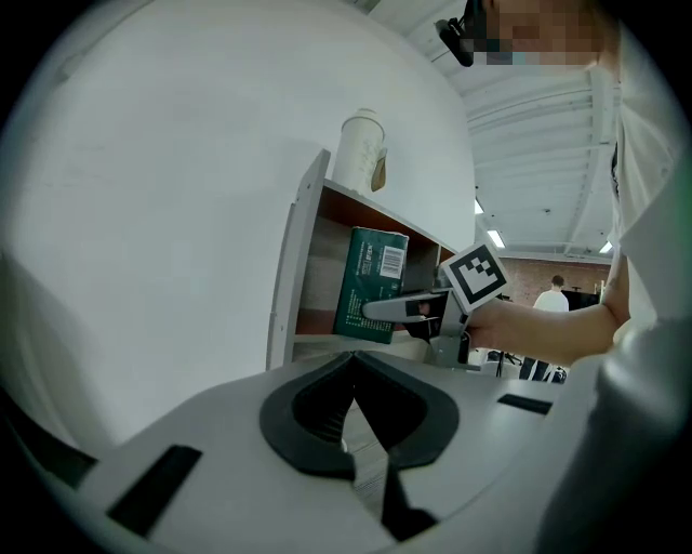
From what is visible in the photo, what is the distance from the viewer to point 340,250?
14.37 inches

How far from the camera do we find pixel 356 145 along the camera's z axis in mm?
246

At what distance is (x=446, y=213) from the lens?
0.59 metres

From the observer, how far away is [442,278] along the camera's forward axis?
0.21 metres

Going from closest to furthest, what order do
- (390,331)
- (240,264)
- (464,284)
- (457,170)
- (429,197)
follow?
(464,284) < (390,331) < (240,264) < (429,197) < (457,170)

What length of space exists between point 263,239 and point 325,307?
0.19 m

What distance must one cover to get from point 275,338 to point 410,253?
0.38 m

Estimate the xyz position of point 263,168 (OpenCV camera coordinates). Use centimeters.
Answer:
(-16.0, -20.4, 25.8)

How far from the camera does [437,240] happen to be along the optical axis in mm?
353

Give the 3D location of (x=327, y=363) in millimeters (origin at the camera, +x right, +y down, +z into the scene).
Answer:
(-12, 51, 88)

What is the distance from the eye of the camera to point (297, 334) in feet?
0.68

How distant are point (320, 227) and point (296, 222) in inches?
3.84

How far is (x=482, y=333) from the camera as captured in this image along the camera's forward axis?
0.564 feet

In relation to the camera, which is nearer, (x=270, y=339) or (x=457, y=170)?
(x=270, y=339)

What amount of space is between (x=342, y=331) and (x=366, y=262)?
106 millimetres

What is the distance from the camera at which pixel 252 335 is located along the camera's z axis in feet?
0.93

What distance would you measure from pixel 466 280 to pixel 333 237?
10.57 inches

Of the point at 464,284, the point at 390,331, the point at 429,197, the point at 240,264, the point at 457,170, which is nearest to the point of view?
the point at 464,284

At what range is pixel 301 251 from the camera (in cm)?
19.6

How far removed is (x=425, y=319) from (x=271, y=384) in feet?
0.59

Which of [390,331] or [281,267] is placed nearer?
[390,331]

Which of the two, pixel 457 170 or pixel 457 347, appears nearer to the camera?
pixel 457 347

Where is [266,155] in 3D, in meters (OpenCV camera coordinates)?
(-0.158, -0.233, 0.256)
